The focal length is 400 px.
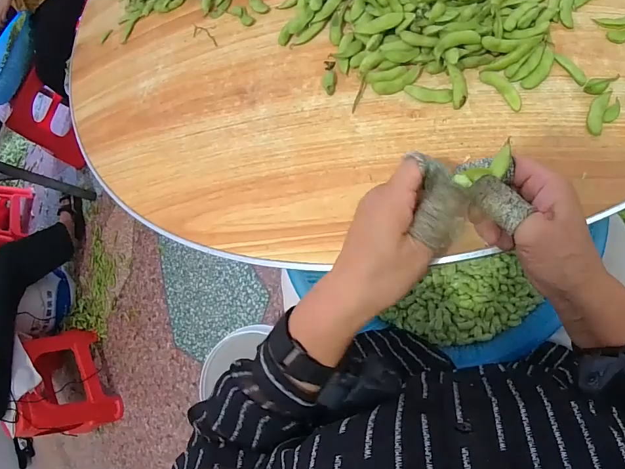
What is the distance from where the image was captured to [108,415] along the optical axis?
1.424m

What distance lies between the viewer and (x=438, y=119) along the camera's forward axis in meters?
0.327

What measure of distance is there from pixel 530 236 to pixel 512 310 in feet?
0.970

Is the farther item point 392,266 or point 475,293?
point 475,293

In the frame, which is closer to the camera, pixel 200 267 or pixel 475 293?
pixel 475 293

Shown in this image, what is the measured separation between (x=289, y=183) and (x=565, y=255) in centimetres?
24.6

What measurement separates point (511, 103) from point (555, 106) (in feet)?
0.136

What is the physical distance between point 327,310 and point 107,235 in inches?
62.00

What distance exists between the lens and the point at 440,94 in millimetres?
323

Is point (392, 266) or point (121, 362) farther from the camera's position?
point (121, 362)

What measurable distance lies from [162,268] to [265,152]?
1132mm

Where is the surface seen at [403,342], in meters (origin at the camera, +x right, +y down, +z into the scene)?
(0.106, 0.128, 0.457)

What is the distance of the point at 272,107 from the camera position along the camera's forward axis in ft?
1.283

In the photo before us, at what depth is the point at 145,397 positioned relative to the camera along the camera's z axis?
1372mm

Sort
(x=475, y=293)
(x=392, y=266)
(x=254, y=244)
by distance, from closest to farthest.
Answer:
(x=392, y=266)
(x=254, y=244)
(x=475, y=293)

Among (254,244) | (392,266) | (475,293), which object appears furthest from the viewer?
(475,293)

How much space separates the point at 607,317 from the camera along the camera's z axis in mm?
203

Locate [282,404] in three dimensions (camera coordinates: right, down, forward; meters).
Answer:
(-0.028, 0.125, 0.286)

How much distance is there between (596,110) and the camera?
0.269m

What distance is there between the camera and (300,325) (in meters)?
0.269

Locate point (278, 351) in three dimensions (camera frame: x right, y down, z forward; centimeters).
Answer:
(-2.7, 8.2, 28.3)

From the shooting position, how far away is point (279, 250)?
36.5 cm

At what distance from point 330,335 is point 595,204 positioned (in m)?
0.235
